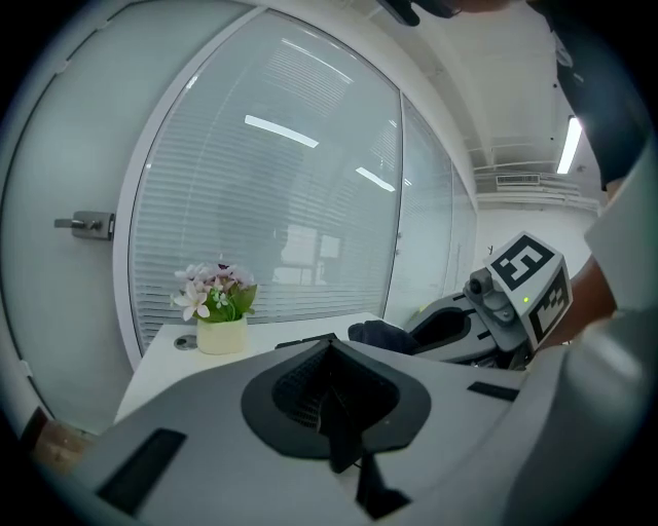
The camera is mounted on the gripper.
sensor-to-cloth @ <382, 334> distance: 6.0 inches.
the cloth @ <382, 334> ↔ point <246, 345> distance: 13.3 inches.
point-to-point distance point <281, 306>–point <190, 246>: 13.3 inches.
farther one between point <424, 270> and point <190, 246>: Point <424, 270>.
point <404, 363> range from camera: 2.7 inches.
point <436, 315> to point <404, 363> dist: 5.4 inches.
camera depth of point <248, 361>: 2.9 inches.
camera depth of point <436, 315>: 6.5 inches.
